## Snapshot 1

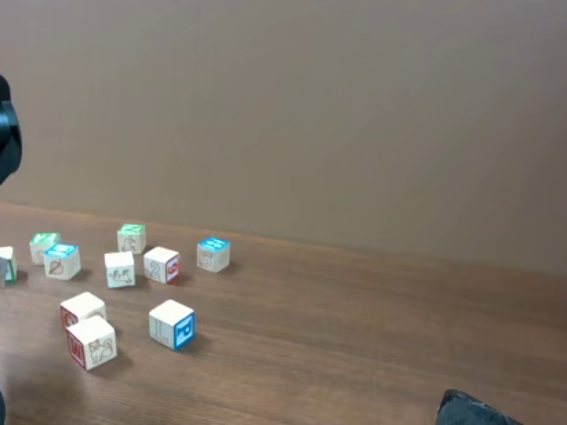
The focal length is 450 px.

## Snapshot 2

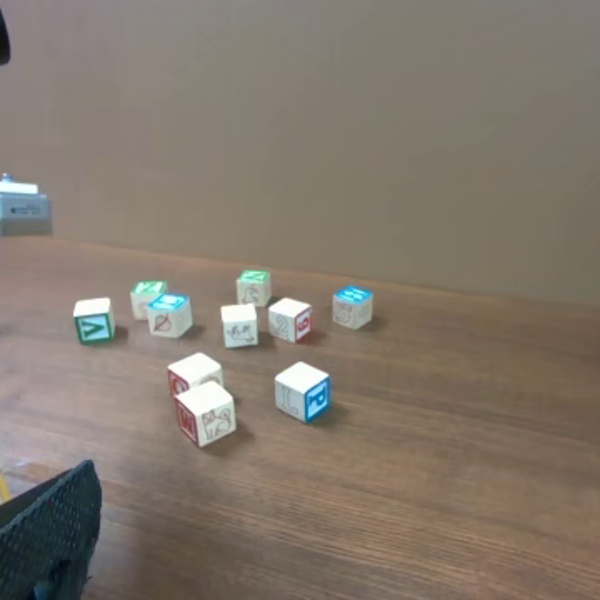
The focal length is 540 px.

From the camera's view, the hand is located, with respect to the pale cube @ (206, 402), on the right.
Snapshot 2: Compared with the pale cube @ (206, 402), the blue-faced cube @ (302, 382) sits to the right in the photo.
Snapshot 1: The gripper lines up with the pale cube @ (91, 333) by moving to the left.
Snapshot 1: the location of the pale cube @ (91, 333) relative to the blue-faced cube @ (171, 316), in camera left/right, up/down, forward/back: 6.4 cm to the left, 1.0 cm down and 2.6 cm back
